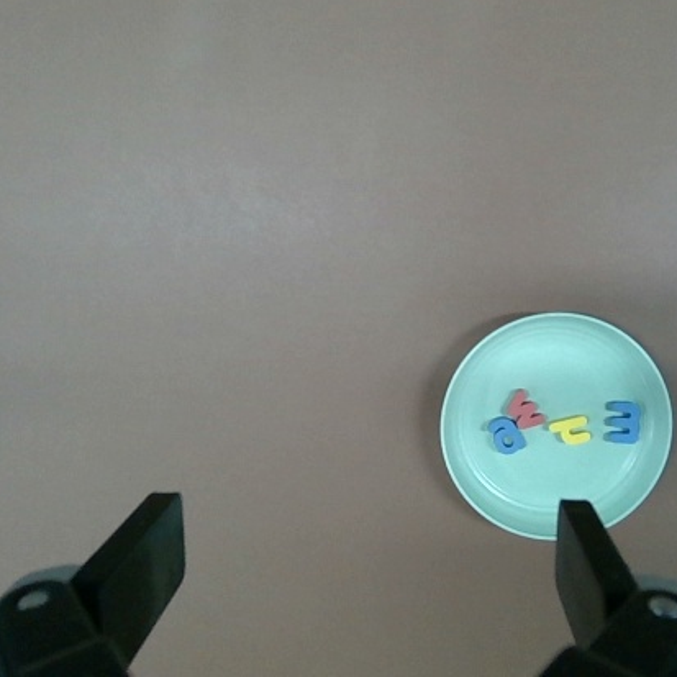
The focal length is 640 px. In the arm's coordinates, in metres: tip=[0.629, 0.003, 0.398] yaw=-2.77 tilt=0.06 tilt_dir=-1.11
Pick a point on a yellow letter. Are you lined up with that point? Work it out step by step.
Yellow letter: pixel (574, 425)
Spot straight below the gripper: (403, 347)
Offset right in the picture ≈ 0.150 m
Offset up in the picture ≈ -0.070 m
Picture right, in the arm's axes = (cos(yaw), sin(yaw)) = (cos(-2.77), sin(-2.77)) = (-0.932, -0.363)
Picture up, in the arm's axes = (-sin(yaw), cos(yaw)) = (0.363, -0.932)
Move = offset right × picture right + offset up × picture up = 0.150 × (-0.932, -0.363) + (-0.070) × (0.363, -0.932) = (-0.165, 0.011) m
New position = tip + move = (0.629, 0.003) + (-0.165, 0.011) = (0.464, 0.014) m
Distance to move = √((-0.165)² + 0.011²) = 0.165 m
Lined up (within 0.02 m)? 0.165 ≥ 0.02, so no
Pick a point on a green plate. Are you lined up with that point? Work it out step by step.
Green plate: pixel (492, 492)
Spot straight below the gripper: (403, 347)
Offset right in the picture ≈ 0.077 m
Offset up in the picture ≈ -0.129 m
Picture right, in the arm's axes = (cos(yaw), sin(yaw)) = (cos(-2.77), sin(-2.77)) = (-0.932, -0.363)
Picture up, in the arm's axes = (-sin(yaw), cos(yaw)) = (0.363, -0.932)
Move = offset right × picture right + offset up × picture up = 0.077 × (-0.932, -0.363) + (-0.129) × (0.363, -0.932) = (-0.119, 0.092) m
New position = tip + move = (0.629, 0.003) + (-0.119, 0.092) = (0.510, 0.095) m
Distance to move = √((-0.119)² + 0.092²) = 0.150 m
Lined up (within 0.02 m)? 0.150 ≥ 0.02, so no
